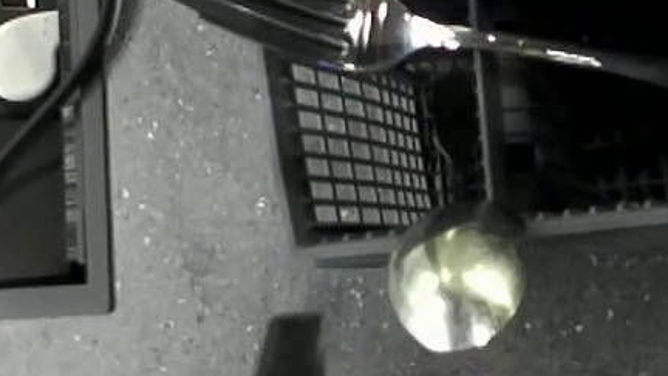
Would you say the spoon seen at (460, 288) is wider than 2 cm?
a: No
b: Yes
b
Between the spoon seen at (460, 288) and the silver fork seen at (427, 36), how far is it?
a: 14 cm
b: 7 cm
b
